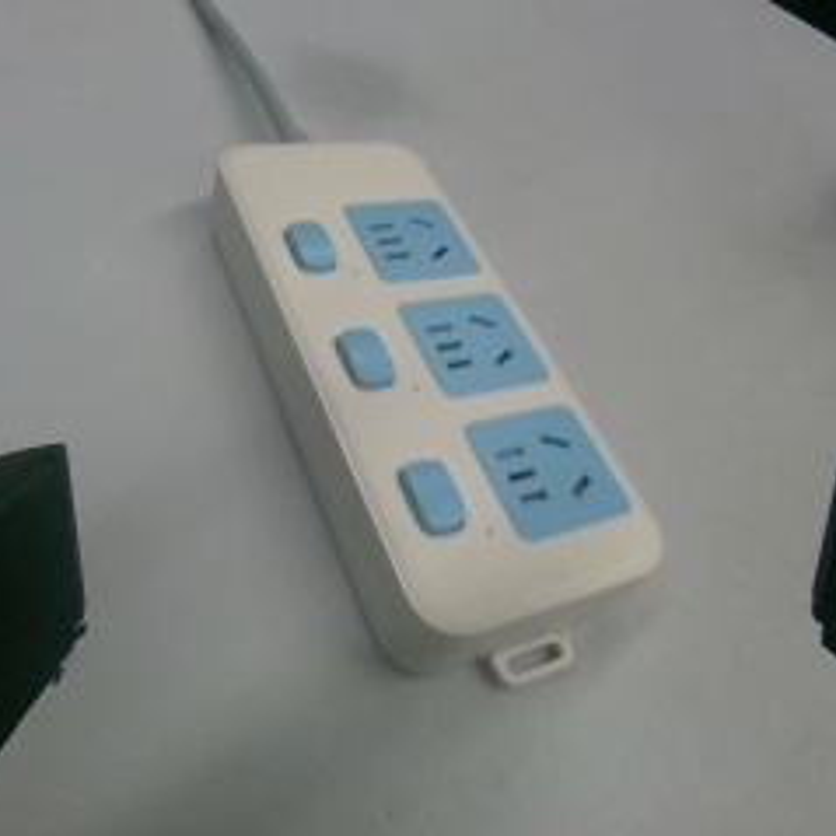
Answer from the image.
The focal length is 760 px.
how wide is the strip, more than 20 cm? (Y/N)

N.

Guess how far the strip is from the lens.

19.5 cm.

